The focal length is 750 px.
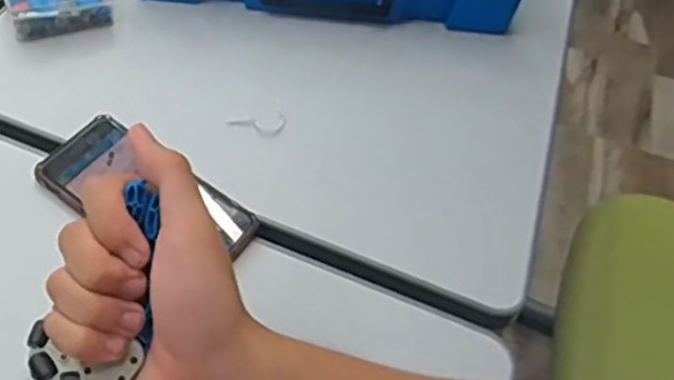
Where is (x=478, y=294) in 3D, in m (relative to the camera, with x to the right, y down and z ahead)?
(0.097, 0.073, 0.571)

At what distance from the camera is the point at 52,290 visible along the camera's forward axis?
35.6 cm

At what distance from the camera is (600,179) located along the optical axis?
58.49 inches

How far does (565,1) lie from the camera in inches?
31.83

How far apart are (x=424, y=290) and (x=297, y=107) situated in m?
0.18

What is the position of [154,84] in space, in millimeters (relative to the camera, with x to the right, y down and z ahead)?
(-154, -89, 616)

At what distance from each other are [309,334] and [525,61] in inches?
13.63

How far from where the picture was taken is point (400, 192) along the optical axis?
0.61 m

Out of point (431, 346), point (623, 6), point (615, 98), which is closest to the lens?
point (431, 346)

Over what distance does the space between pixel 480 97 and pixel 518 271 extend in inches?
6.69

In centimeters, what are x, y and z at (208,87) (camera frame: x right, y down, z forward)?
(-10.9, -8.7, 62.4)

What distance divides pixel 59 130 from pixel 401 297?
28.8 cm

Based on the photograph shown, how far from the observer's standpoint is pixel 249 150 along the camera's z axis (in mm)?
602

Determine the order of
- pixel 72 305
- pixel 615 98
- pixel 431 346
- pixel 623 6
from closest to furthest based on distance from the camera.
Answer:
1. pixel 72 305
2. pixel 431 346
3. pixel 615 98
4. pixel 623 6

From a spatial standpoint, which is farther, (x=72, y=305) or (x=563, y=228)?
(x=563, y=228)

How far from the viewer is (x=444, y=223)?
23.62 inches

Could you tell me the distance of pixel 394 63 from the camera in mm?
679

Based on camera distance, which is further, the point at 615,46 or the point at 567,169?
the point at 615,46

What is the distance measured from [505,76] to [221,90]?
10.26 inches

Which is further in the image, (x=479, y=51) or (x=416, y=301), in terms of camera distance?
(x=479, y=51)

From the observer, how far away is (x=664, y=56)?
1.70 m

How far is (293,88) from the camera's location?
2.101ft

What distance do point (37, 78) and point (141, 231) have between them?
308mm
